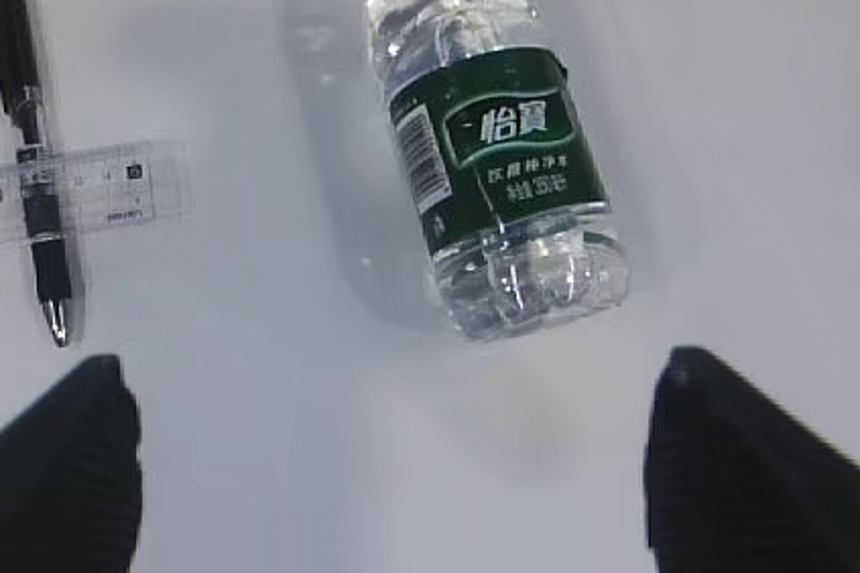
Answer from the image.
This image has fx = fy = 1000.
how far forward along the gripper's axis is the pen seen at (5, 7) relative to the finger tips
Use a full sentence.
Depth-wise, along the approach, the pen seen at (5, 7) lies in front of the fingers by 0.272 meters.
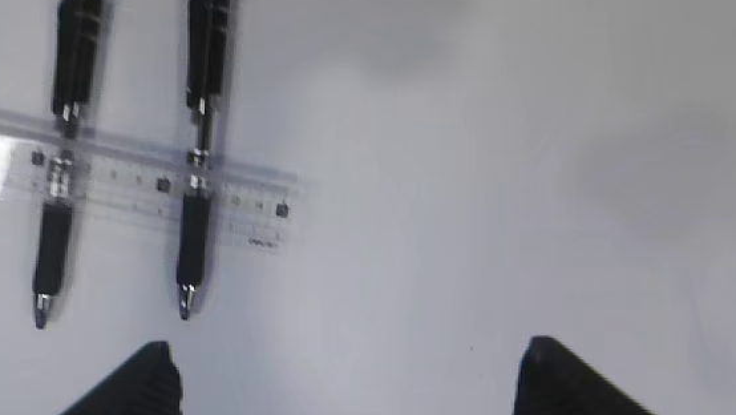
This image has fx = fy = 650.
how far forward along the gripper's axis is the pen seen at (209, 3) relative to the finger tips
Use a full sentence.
Depth-wise, along the approach, the pen seen at (209, 3) lies in front of the fingers by 0.178 meters.
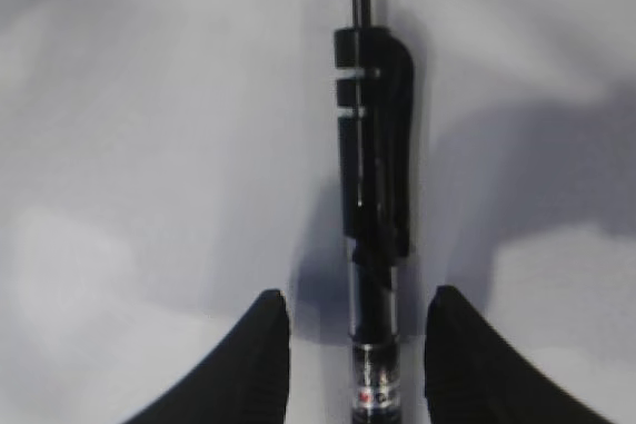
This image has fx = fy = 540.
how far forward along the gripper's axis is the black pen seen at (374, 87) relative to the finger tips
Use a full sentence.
Depth-wise, along the approach, the black pen lies in front of the fingers by 0.006 meters.
